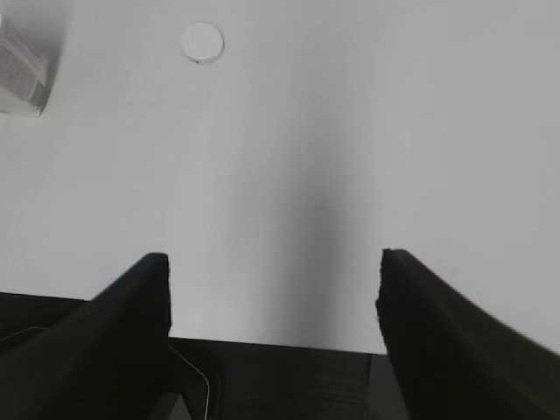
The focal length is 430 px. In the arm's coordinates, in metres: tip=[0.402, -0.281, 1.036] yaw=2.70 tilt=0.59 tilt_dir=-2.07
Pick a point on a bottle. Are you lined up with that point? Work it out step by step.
Bottle: at (19, 73)
Where the gripper would land: (261, 271)
Gap right in the image ≈ -0.187 m
Gap up in the image ≈ 0.155 m
Image right, in the arm's axes = (cos(yaw), sin(yaw)) = (cos(2.70), sin(2.70)) = (-0.904, 0.427)
Image up, in the arm's axes = (-sin(yaw), cos(yaw)) = (-0.427, -0.904)
Move = gap right · image right + gap up · image up = -0.187 · (-0.904, 0.427) + 0.155 · (-0.427, -0.904) = (0.103, -0.220) m
Target = tip + move = (0.402, -0.281) + (0.103, -0.220) = (0.505, -0.501) m
Length of the move = √(0.103² + (-0.220)²) = 0.243 m
Lined up (within 0.02 m)? 0.243 ≥ 0.02, so no
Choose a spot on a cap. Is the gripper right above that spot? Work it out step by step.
Cap: at (202, 41)
Where the gripper would land: (261, 271)
Gap right in the image ≈ -0.054 m
Gap up in the image ≈ 0.215 m
Image right, in the arm's axes = (cos(yaw), sin(yaw)) = (cos(2.70), sin(2.70)) = (-0.904, 0.427)
Image up, in the arm's axes = (-sin(yaw), cos(yaw)) = (-0.427, -0.904)
Move = gap right · image right + gap up · image up = -0.054 · (-0.904, 0.427) + 0.215 · (-0.427, -0.904) = (-0.043, -0.217) m
Target = tip + move = (0.402, -0.281) + (-0.043, -0.217) = (0.359, -0.498) m
Length of the move = √((-0.043)² + (-0.217)²) = 0.221 m
Lined up (within 0.02 m)? 0.221 ≥ 0.02, so no
